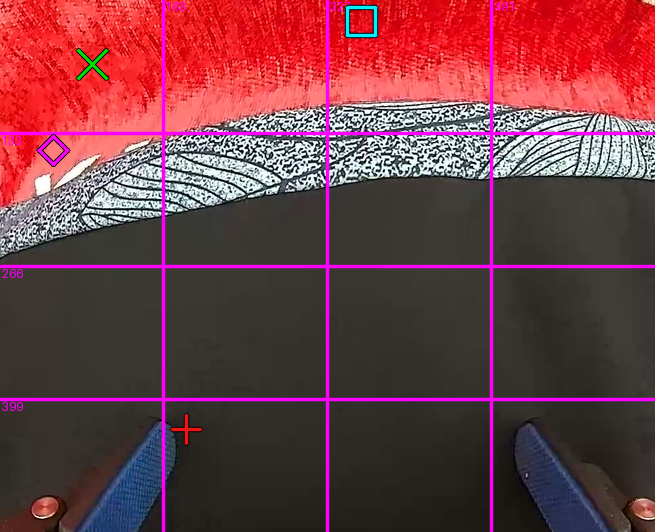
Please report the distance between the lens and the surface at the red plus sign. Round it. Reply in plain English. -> I'd estimate 12cm.
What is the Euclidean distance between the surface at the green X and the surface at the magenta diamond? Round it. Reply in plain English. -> Roughly 8cm in a straight line.
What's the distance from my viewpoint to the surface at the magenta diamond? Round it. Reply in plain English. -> Looks like 24cm.
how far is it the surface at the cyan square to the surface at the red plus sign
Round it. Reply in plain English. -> Estimated: 20cm.
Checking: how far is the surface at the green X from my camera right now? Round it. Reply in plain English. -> The camera is 19cm from the surface at the green X.
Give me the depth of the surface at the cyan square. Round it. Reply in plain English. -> About 19cm from the camera.
